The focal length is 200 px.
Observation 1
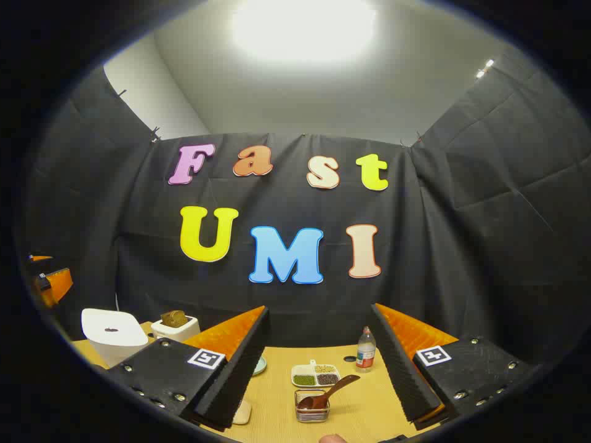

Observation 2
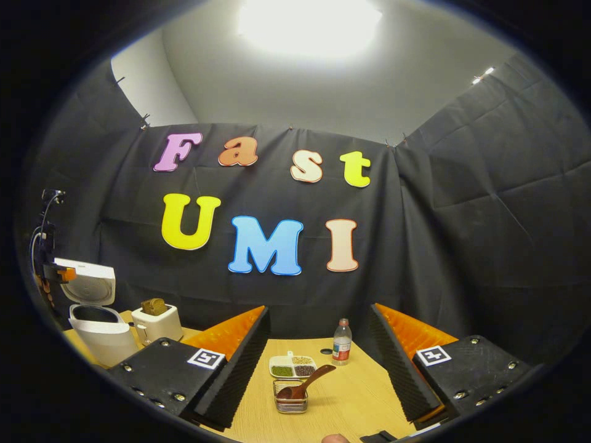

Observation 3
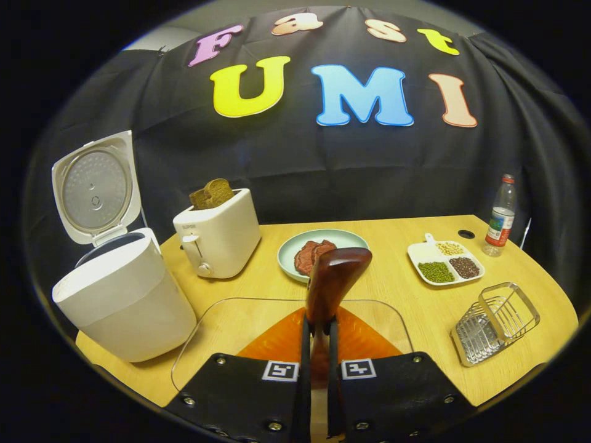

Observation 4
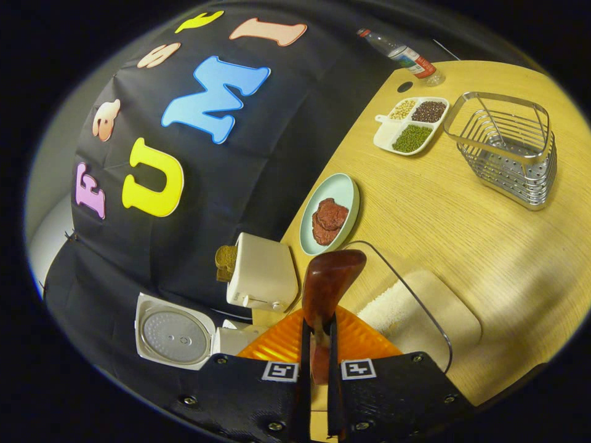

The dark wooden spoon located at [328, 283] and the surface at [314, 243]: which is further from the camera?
The surface at [314, 243].
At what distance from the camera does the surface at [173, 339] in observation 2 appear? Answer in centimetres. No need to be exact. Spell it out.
Fifty-three centimetres.
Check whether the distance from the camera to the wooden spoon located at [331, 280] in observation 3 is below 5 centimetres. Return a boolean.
False
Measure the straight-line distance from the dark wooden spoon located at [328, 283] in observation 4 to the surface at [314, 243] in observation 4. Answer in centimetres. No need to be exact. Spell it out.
Thirty-nine centimetres.
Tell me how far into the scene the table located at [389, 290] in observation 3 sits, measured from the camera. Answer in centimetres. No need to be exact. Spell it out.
Thirty-one centimetres.
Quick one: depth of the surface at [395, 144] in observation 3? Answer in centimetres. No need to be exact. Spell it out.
Fifty-eight centimetres.
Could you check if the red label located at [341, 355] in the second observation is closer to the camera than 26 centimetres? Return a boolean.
False
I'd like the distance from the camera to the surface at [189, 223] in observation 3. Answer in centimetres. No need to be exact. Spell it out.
Thirty-five centimetres.
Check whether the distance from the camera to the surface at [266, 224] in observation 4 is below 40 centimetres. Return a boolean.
False
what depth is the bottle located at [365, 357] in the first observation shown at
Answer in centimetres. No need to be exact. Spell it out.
Forty-six centimetres.
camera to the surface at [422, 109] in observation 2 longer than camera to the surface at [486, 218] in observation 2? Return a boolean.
True
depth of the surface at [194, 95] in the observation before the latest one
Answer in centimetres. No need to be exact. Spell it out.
Fifty-six centimetres.
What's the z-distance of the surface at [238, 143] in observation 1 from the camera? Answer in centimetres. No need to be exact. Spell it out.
One hundred eleven centimetres.
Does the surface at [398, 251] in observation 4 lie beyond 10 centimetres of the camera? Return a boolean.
True
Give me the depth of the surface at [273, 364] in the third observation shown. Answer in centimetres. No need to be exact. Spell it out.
Six centimetres.
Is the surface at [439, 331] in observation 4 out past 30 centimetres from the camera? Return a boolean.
False
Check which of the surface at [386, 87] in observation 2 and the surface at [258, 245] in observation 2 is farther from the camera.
The surface at [386, 87] in observation 2.
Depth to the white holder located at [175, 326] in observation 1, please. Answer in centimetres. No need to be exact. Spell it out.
Fifty-one centimetres.
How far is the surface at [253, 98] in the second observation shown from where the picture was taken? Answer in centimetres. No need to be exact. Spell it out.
Two hundred eighteen centimetres.
